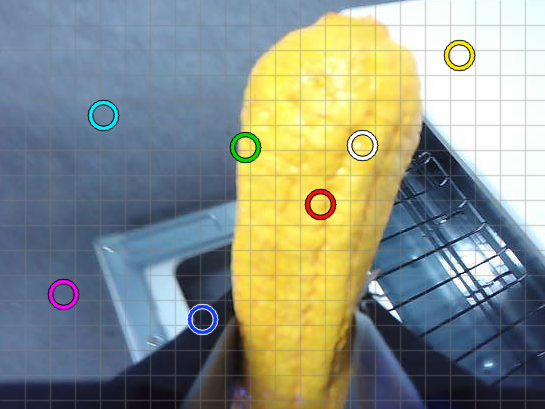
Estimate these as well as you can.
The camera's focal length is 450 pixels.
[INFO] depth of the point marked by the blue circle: 10.7 centimeters
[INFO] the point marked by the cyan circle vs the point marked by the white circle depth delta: 36.9 centimeters
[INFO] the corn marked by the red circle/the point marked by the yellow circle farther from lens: The point marked by the yellow circle
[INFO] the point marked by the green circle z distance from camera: 9.2 centimeters
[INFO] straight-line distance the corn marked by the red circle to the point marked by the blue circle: 4.2 centimeters
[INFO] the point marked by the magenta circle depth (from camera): 34.6 centimeters
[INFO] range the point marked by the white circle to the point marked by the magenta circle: 32.3 centimeters
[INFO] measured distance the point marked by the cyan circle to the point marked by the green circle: 40.3 centimeters
